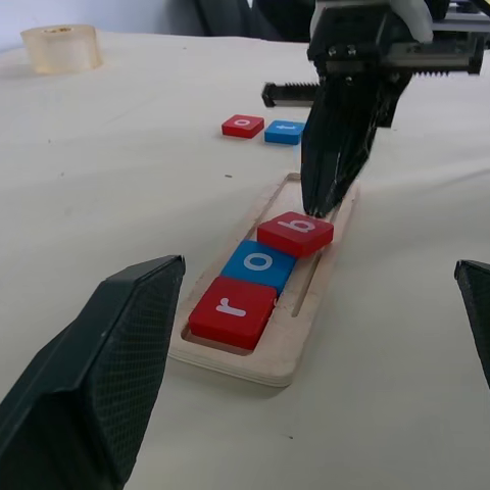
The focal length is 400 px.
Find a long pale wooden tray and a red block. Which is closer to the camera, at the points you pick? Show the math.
Long pale wooden tray: pixel (271, 364), depth ≈ 16.7 cm
Red block: pixel (298, 235), depth ≈ 21.4 cm
Compare the depths: 16.7 < 21.4
Closer: long pale wooden tray
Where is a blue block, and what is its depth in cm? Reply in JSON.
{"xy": [255, 262], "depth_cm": 20.8}
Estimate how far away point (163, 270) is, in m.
0.09
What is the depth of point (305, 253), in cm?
21.1
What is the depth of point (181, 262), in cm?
10.0
